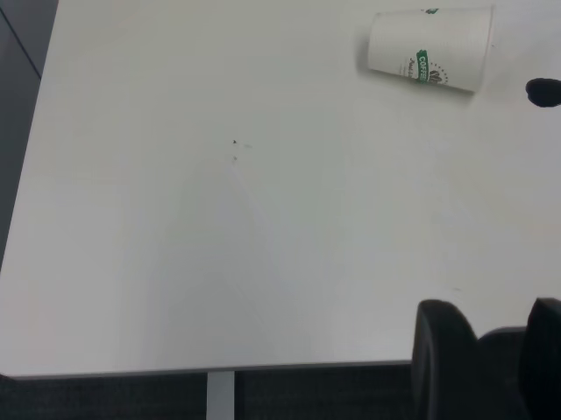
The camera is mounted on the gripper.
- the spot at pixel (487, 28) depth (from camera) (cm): 52.2
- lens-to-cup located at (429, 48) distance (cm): 54.4
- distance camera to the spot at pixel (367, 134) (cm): 56.3
